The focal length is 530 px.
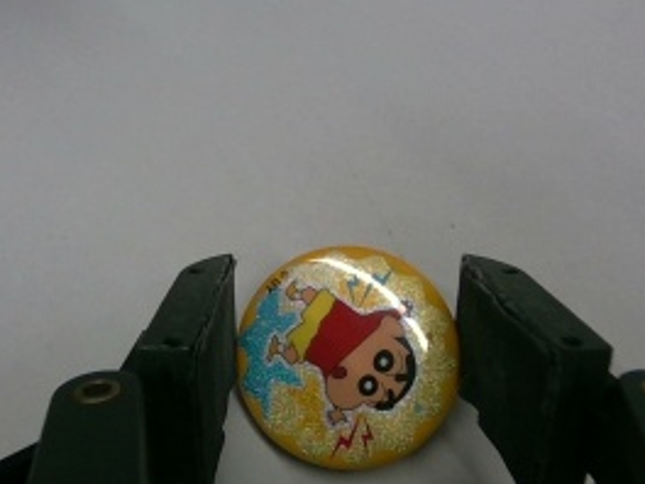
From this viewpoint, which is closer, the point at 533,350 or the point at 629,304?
the point at 533,350

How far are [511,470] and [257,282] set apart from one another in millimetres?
66

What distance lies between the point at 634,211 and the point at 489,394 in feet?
0.264

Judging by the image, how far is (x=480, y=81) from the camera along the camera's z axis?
160 millimetres

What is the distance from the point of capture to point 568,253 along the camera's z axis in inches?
5.04

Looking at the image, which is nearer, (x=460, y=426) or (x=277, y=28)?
(x=460, y=426)

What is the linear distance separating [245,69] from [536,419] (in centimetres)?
13.0

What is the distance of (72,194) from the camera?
13.5 cm

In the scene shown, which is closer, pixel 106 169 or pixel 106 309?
pixel 106 309

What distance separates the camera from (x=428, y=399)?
0.277 feet

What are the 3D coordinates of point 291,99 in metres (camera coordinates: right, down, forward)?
(-0.009, -0.041, 0.155)

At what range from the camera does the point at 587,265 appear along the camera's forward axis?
12.6cm

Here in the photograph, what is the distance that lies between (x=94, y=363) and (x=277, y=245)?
0.048 metres

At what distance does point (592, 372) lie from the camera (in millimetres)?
66

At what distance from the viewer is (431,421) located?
84 mm

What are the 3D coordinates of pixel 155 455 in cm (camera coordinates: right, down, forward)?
(-2.2, 2.8, 6.7)

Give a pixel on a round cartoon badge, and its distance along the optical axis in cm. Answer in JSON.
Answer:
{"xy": [345, 355], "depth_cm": 8.6}

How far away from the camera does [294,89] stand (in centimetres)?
15.7
